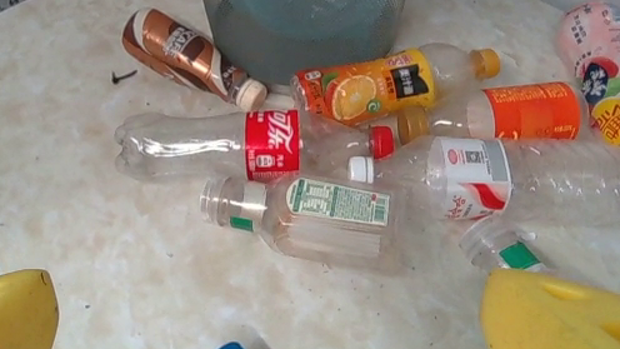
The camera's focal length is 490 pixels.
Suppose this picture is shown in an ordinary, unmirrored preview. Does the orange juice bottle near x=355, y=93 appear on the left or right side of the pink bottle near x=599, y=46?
left
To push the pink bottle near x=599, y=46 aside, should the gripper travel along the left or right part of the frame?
right
